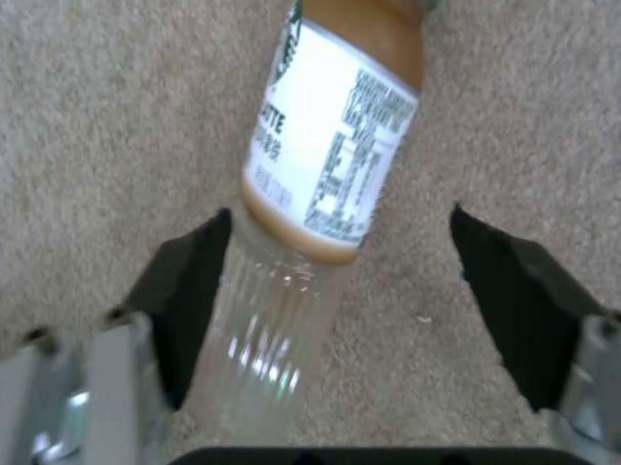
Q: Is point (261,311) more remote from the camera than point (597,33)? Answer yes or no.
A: yes
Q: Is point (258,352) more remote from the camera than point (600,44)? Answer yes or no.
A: yes
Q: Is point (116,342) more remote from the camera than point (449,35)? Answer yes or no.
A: no
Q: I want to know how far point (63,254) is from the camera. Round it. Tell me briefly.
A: Roughly 0.20 m from the viewpoint.
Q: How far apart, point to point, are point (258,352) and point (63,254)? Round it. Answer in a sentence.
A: The distance is about 0.13 m.
